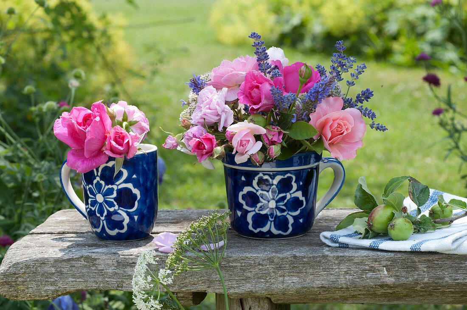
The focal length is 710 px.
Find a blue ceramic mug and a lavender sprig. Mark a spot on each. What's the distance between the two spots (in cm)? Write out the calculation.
Blue ceramic mug: pixel (278, 194), depth ~ 81.0 cm
Lavender sprig: pixel (260, 53), depth ~ 77.5 cm
Gap across the image ~ 15.7 cm
Depth gap = 81.0 - 77.5 = 3.5 cm
Total distance = sqrt(gap across the image**2 + depth gap**2) = sqrt(15.7**2 + 3.5**2) = 16.1 cm
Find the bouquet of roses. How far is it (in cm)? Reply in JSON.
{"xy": [272, 109], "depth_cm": 77.1}
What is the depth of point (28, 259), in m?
0.797
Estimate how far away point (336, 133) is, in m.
0.769
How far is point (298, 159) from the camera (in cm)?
80.1
